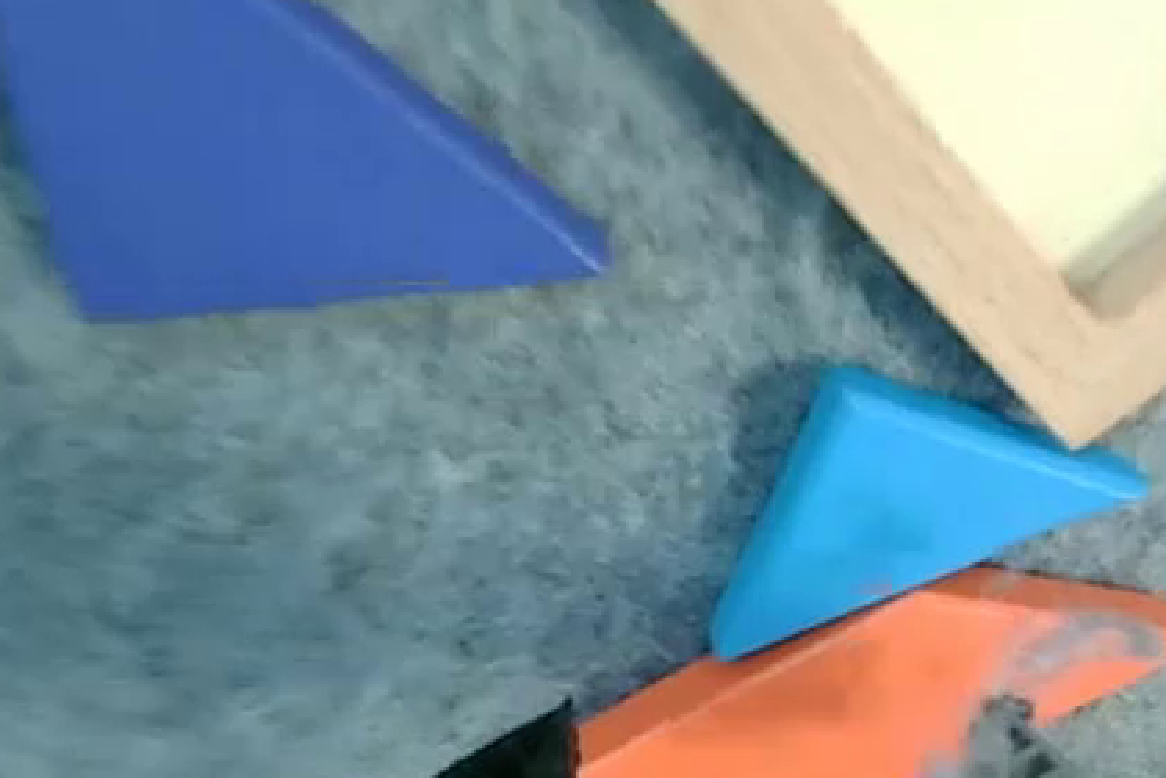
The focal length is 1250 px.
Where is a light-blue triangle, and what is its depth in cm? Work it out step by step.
Pixel: (907, 496)
Endpoints: (850, 369), (933, 580)
Span in the image = √((933 − 850)² + (580 − 369)²) = 227 px
Real span ≈ 2.5 cm
Distance from the camera = focal length × real span / span in the image = 1250 × 2.5 / 227 = 13.8 cm
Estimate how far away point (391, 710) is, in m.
0.151
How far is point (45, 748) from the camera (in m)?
0.153
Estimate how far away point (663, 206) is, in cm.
11.9
